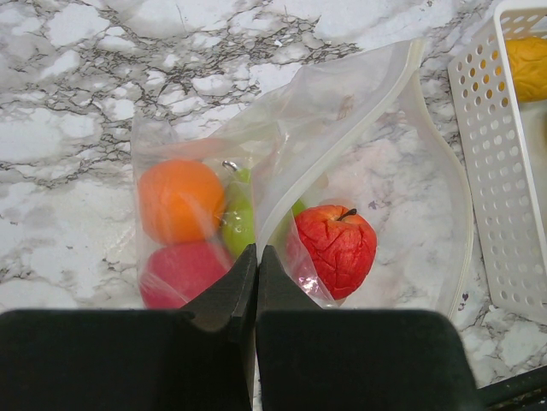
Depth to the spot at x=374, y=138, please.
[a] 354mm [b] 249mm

a

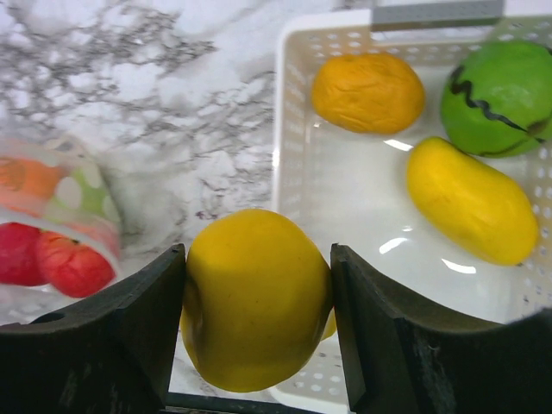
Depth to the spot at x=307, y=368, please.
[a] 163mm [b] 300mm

b

